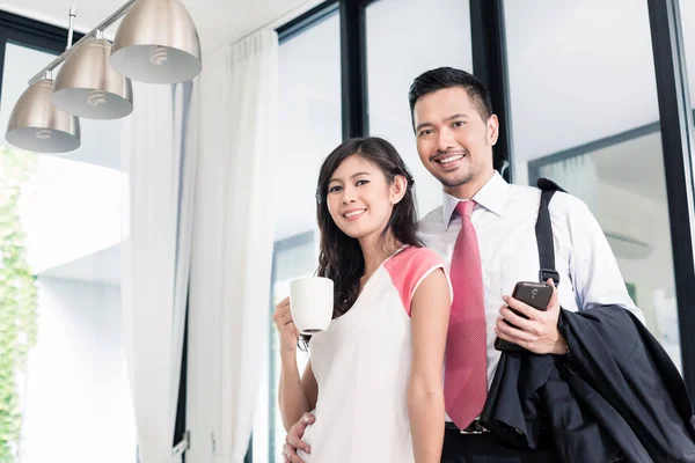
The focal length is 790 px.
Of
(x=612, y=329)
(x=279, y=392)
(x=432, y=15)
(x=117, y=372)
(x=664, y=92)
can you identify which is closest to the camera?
(x=612, y=329)

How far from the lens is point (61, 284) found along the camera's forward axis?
3.42 m

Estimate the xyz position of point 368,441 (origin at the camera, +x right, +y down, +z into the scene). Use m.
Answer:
(0.04, 0.38, 1.44)

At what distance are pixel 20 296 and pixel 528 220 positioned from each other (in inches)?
94.9

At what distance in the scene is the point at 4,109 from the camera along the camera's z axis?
344 cm

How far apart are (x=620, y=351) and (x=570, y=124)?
3.91 ft

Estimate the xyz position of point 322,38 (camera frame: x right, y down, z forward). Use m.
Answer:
(-0.11, -0.85, 3.49)

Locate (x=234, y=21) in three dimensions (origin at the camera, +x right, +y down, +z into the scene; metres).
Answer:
(-0.52, -0.96, 3.62)

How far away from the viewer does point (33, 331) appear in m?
3.32

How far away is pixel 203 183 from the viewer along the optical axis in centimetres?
375

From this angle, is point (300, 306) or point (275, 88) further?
point (275, 88)

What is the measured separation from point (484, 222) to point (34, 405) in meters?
2.35

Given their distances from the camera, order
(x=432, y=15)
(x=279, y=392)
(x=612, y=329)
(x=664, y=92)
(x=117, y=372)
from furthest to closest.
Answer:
(x=117, y=372)
(x=432, y=15)
(x=664, y=92)
(x=279, y=392)
(x=612, y=329)

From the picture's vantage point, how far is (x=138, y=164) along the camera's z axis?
352cm

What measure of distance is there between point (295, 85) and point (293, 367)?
2.14 metres

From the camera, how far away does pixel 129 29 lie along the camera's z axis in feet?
6.08

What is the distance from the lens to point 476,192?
5.81 feet

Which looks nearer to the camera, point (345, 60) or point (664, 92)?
point (664, 92)

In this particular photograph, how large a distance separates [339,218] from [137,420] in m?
2.09

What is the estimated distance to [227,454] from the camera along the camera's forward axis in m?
3.24

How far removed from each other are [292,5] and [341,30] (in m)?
0.29

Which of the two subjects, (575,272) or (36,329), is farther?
(36,329)

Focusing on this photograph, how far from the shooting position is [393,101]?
305cm
